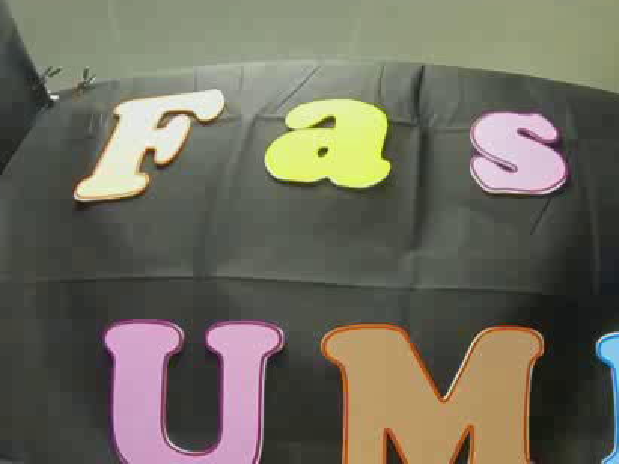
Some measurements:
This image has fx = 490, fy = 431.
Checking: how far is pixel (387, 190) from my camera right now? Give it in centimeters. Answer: 78.4 centimeters from the camera.
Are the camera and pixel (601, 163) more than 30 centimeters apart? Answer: Yes.
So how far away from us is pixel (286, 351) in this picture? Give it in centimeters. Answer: Its depth is about 66.0 centimeters.
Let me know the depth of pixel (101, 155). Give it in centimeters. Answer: Depth: 92.8 centimeters.
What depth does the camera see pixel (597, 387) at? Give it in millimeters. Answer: Roughly 562 millimeters from the viewpoint.
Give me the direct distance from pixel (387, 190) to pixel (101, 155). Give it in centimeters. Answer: Roughly 59.5 centimeters.
